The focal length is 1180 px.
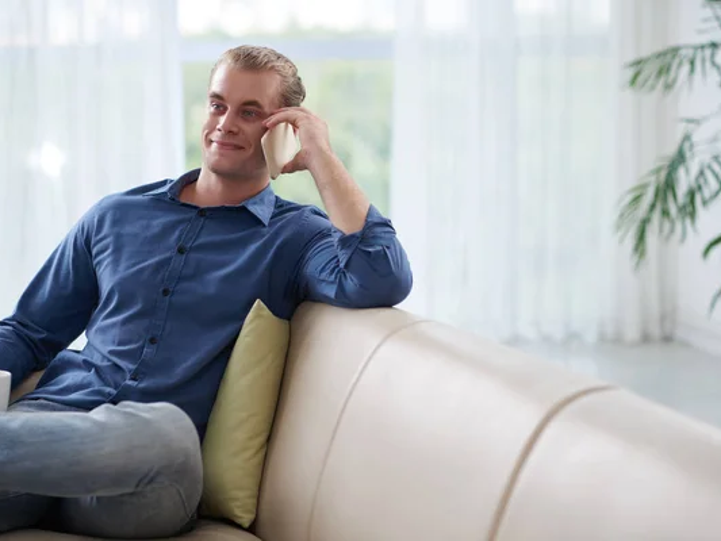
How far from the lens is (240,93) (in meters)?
2.41

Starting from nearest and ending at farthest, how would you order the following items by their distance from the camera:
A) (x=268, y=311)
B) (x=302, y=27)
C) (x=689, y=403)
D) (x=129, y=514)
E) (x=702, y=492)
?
(x=702, y=492) → (x=129, y=514) → (x=268, y=311) → (x=689, y=403) → (x=302, y=27)

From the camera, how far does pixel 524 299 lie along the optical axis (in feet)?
17.6

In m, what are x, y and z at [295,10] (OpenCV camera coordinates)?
(-0.28, -1.10, 5.01)

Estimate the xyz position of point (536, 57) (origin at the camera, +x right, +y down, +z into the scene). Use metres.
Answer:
(0.77, -0.94, 5.20)

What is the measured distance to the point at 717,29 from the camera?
16.5 ft

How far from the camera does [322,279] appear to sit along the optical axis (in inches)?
86.9

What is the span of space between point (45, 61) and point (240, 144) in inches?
100

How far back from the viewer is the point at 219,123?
242 cm

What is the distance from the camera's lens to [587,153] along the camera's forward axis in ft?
17.5

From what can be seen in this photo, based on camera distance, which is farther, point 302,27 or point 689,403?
point 302,27

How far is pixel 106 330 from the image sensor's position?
90.5 inches

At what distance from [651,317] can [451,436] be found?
3.91 metres

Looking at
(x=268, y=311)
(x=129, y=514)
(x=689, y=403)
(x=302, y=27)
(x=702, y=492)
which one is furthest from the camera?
(x=302, y=27)

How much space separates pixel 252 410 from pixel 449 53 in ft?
10.8

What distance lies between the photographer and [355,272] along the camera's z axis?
6.99ft

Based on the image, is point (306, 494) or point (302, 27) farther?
point (302, 27)

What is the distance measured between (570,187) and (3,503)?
150 inches

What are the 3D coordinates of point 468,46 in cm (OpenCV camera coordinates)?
(47, -97, 513)

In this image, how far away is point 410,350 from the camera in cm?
190

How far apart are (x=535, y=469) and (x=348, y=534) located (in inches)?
16.2

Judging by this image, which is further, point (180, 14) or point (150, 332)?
point (180, 14)

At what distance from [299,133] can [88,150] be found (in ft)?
8.41
